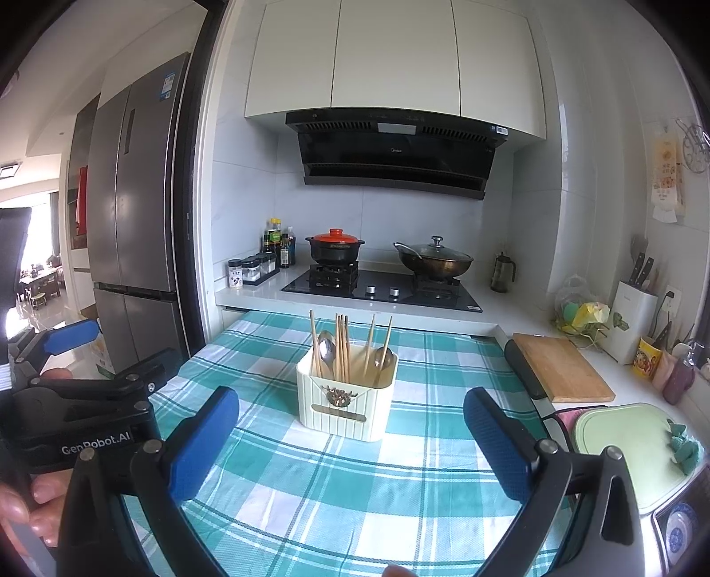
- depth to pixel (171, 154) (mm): 746
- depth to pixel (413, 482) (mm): 363
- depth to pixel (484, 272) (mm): 1331
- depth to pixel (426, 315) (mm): 880
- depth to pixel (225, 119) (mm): 786
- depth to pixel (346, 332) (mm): 542
